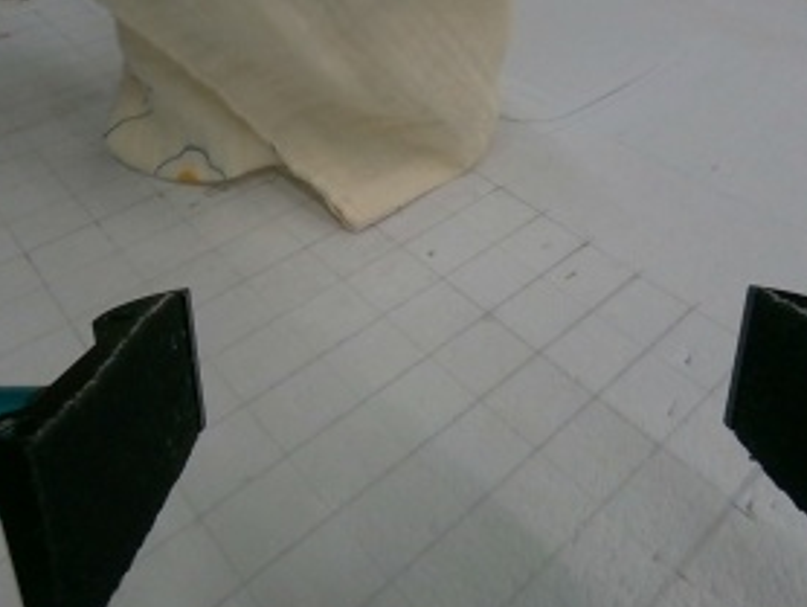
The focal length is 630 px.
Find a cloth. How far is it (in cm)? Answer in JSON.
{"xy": [314, 56], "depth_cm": 19.2}
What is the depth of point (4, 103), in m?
0.269
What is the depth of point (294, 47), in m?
0.188
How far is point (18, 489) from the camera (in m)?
0.060
